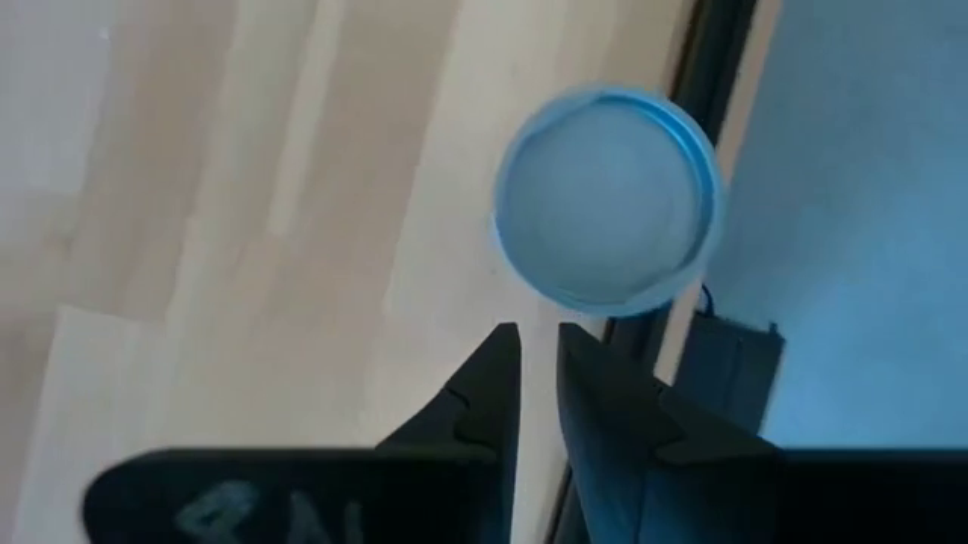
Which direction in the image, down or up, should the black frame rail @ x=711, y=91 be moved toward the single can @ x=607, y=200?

down

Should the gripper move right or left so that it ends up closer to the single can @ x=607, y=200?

right

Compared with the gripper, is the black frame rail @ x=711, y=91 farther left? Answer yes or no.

no

